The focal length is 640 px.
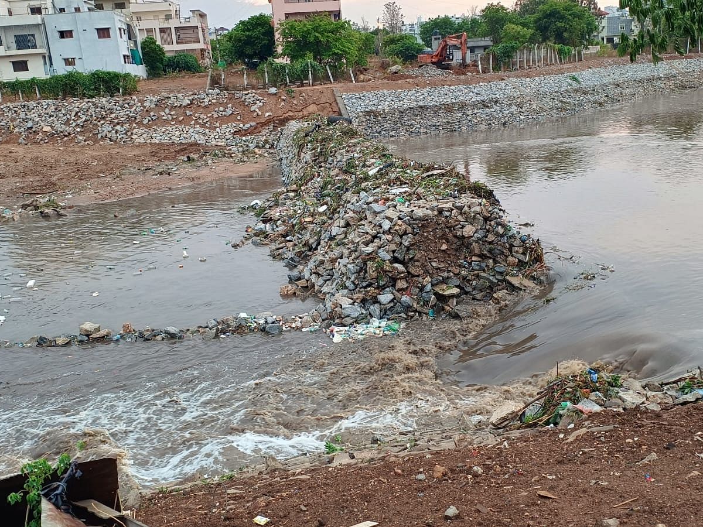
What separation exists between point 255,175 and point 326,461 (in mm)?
19331

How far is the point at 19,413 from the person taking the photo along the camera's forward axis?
7981mm

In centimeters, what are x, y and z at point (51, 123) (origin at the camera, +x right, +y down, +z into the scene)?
(-1461, -685, 3210)

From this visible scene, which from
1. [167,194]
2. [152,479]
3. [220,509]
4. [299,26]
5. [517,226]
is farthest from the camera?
[299,26]

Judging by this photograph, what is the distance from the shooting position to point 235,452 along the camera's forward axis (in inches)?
263

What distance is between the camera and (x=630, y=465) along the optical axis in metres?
4.44

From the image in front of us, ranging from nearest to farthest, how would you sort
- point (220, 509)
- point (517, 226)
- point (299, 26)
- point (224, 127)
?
1. point (220, 509)
2. point (517, 226)
3. point (224, 127)
4. point (299, 26)

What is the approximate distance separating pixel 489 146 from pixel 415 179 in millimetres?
16534

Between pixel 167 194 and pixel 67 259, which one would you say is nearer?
pixel 67 259

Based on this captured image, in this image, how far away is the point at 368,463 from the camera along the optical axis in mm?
5518

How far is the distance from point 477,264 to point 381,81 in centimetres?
3095

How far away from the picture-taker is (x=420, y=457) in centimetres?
533

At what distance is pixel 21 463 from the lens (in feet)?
22.5

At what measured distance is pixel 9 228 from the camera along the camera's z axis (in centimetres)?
1777

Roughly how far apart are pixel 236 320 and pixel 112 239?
737 cm

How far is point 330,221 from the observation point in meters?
13.2

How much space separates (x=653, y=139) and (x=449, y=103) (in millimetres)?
12533

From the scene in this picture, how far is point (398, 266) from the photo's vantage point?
32.4 ft

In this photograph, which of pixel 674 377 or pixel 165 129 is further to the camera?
pixel 165 129

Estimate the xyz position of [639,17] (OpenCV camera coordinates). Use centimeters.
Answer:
(245, -210, 538)

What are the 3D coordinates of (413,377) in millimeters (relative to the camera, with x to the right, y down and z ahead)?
(765, 1401, 7845)

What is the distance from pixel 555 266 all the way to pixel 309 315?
4511 mm

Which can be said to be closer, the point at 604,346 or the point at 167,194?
the point at 604,346
